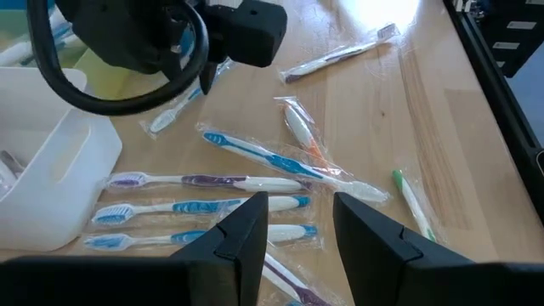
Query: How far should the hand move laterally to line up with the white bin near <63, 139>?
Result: 16.9 cm left or so.
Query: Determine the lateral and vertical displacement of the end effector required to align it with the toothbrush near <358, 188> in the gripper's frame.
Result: Move 6.2 cm right and 5.2 cm down.
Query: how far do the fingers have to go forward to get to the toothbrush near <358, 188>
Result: 11.7 cm or so.
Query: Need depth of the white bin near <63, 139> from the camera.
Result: 20.5 cm or so.
